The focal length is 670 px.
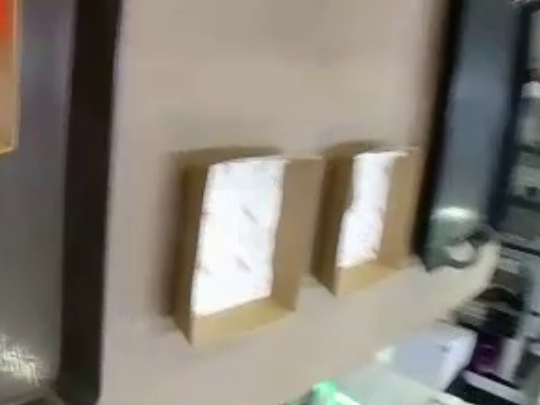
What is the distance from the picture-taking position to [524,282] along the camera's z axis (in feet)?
7.74

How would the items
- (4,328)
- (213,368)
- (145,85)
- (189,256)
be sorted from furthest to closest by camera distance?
(213,368)
(189,256)
(145,85)
(4,328)

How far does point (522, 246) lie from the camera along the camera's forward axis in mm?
2294

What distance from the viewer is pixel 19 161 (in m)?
0.37

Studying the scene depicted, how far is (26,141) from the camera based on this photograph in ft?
1.21

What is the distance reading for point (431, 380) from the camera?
232.9cm

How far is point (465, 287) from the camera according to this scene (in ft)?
3.32

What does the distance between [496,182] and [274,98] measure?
1.865ft

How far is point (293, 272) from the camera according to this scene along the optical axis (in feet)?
1.93

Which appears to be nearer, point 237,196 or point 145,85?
point 145,85

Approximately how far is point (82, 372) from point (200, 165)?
6.81 inches

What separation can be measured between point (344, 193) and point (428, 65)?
0.707 ft

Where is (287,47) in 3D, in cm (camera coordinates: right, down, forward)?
(1.5, -12.7, 53.8)

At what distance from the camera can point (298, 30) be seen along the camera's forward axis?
544 millimetres

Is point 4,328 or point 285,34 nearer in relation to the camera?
point 4,328

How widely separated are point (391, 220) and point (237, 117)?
297 mm

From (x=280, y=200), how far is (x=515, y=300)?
205.8cm

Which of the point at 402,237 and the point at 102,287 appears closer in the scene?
the point at 102,287

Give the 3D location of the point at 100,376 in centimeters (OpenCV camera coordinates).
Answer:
(-11.3, 11.6, 42.8)

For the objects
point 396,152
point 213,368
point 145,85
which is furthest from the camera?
point 396,152

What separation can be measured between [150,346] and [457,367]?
2.18 metres

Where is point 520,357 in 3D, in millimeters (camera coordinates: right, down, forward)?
(1049, 638, 2609)

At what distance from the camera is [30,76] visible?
36.1 cm
